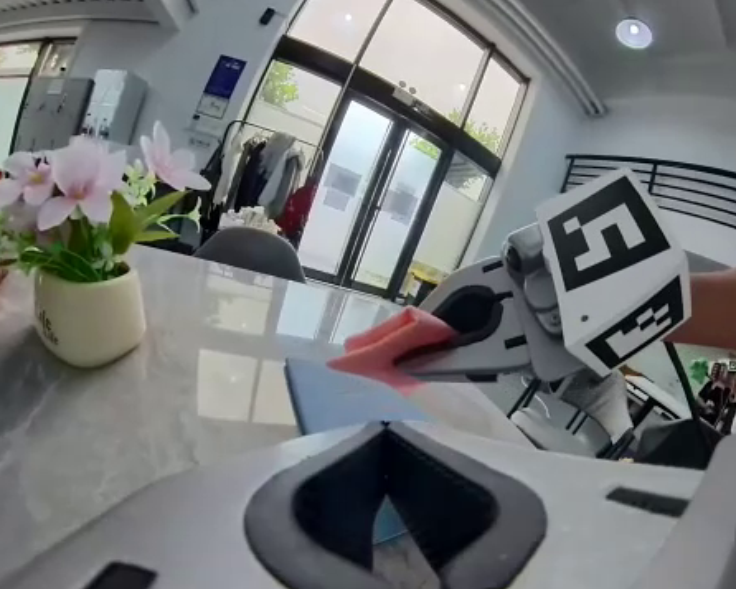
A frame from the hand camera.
Relative to the camera, is pixel (510, 162) nearer than pixel (504, 292)?
No
Depth check: is pixel (578, 230) in front of pixel (448, 212) from the camera's point of view?
Yes
Which one is closer up, pixel (246, 273) or pixel (457, 292)?
Pixel (457, 292)
Please report the distance between the lens and pixel (340, 264).
338.6cm
